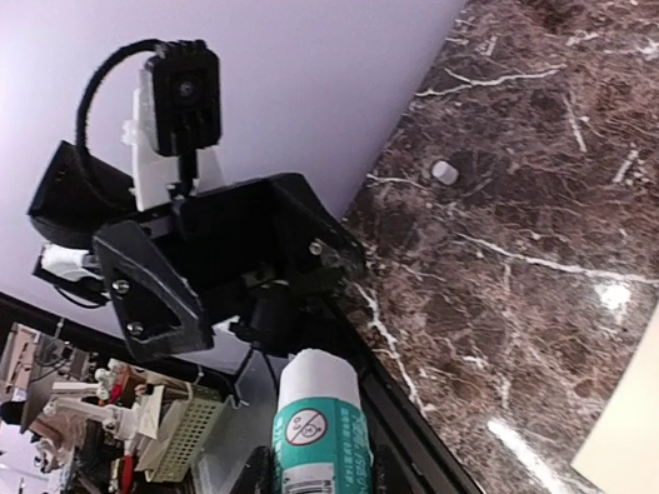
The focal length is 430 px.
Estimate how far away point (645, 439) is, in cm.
22.5
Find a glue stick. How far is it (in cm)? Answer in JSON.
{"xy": [321, 485], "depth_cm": 7.3}
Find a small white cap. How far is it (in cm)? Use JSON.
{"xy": [315, 373], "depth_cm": 10.0}
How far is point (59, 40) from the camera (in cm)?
51.0
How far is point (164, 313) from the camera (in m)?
0.186
